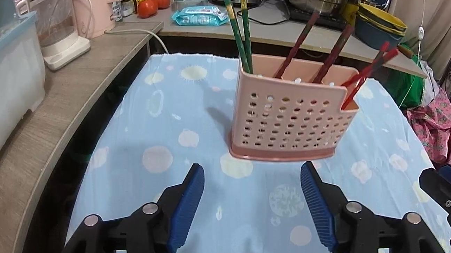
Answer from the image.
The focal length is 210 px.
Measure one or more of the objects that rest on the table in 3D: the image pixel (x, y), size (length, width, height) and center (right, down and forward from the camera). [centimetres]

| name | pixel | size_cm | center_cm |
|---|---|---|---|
| pink plastic basket | [291, 118] | [18.4, 8.3, 14.2] | [10.3, -2.1, 30.4] |

